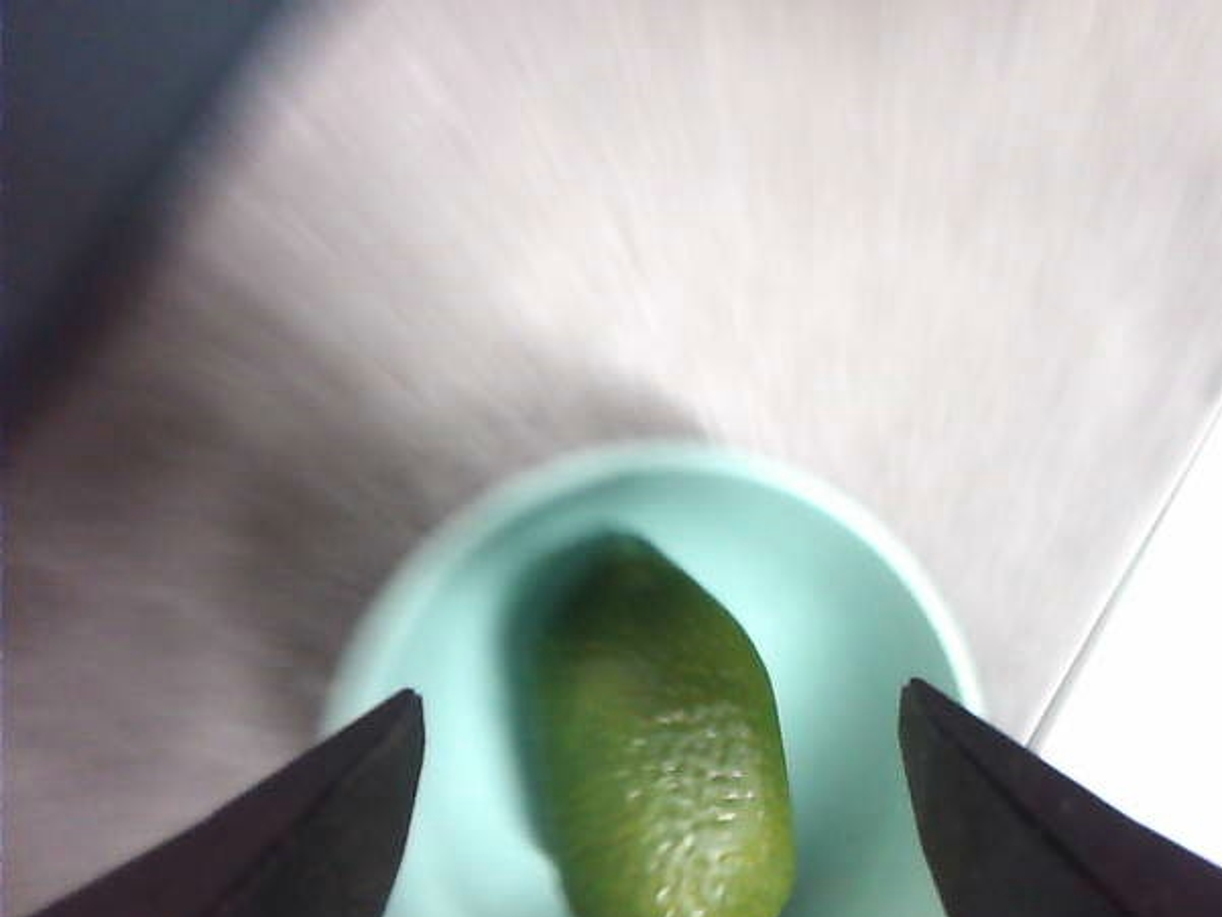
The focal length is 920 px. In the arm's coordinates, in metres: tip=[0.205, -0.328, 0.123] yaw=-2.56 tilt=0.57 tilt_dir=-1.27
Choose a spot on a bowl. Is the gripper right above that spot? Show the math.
Bowl: pixel (854, 610)
Going straight down, the gripper lands at: (623, 697)
Offset right in the picture ≈ 0.052 m
Offset up in the picture ≈ 0.017 m
Picture right, in the arm's axes = (cos(yaw), sin(yaw)) = (cos(-2.56), sin(-2.56)) = (-0.836, -0.549)
Picture up, in the arm's axes = (-sin(yaw), cos(yaw)) = (0.549, -0.836)
Move = offset right * picture right + offset up * picture up = 0.052 * (-0.836, -0.549) + 0.017 * (0.549, -0.836) = (-0.034, -0.043) m
Goal = tip + move = (0.205, -0.328) + (-0.034, -0.043) = (0.171, -0.371) m
Distance to move = sqrt((-0.034)^2 + (-0.043)^2) = 0.055 m
Lined up (within 0.02 m)? 0.055 >= 0.02, so no
